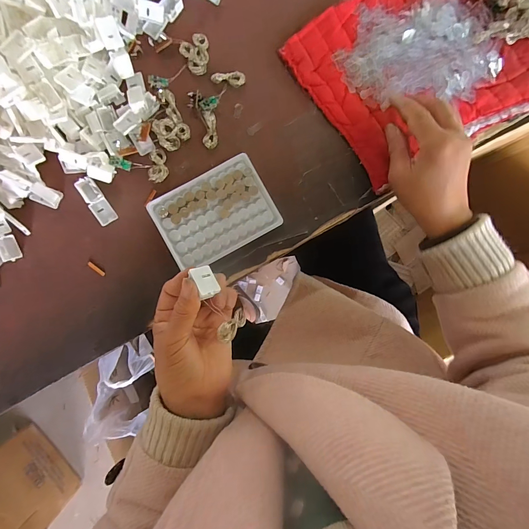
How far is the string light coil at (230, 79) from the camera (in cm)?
35.0
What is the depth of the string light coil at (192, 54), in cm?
34.7
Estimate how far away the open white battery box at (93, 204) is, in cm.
33.7
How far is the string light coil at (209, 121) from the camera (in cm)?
34.3
